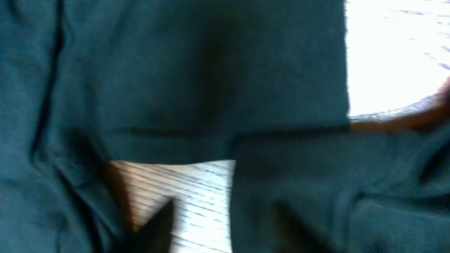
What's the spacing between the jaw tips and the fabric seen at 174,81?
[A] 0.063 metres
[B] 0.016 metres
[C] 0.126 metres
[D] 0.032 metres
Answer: A
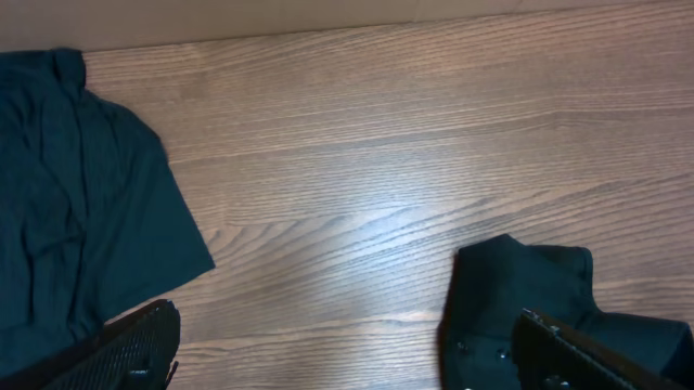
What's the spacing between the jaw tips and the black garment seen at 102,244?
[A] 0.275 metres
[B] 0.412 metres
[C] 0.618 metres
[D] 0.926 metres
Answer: B
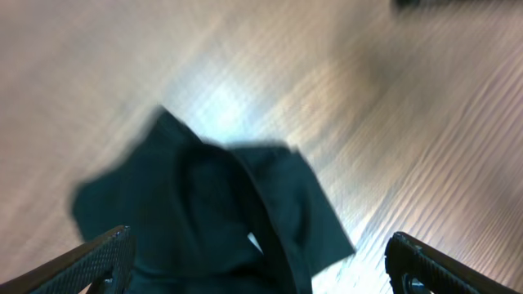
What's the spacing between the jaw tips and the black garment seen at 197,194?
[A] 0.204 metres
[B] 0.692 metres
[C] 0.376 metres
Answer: A
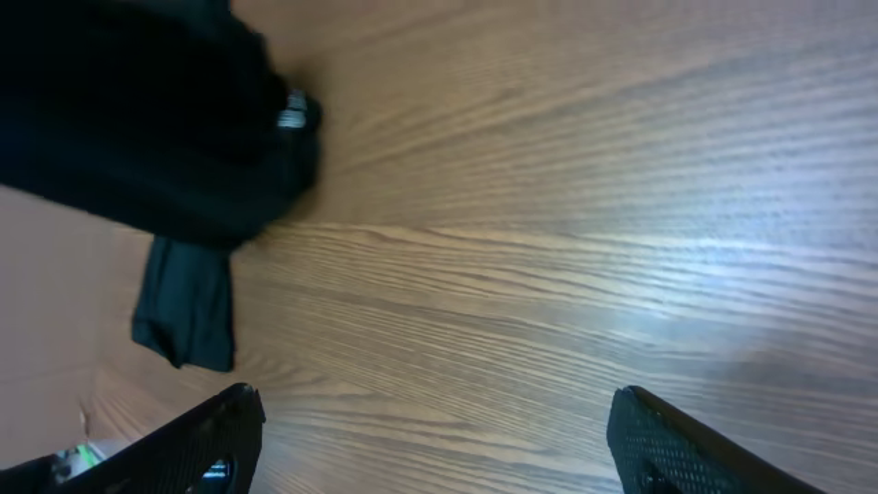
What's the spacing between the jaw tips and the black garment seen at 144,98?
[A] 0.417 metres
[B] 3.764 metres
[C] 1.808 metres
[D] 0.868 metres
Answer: A
